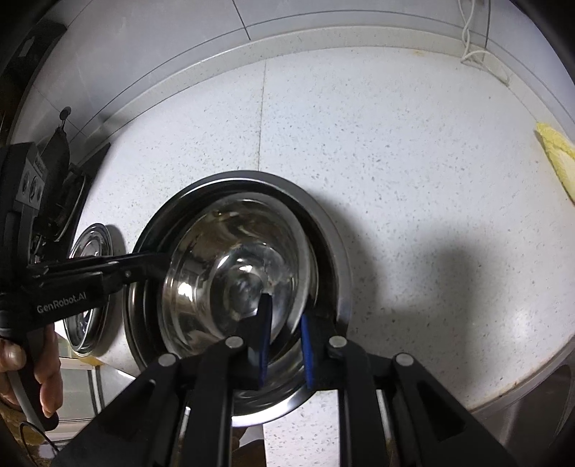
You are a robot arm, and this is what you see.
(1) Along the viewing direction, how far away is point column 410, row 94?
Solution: 22.0 cm
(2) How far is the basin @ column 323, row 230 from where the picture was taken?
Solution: 11.9 cm
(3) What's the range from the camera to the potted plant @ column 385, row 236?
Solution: No potted plant visible
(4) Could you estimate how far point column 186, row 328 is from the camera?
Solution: 14.2 cm
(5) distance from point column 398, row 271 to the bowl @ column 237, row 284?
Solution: 12.2 cm
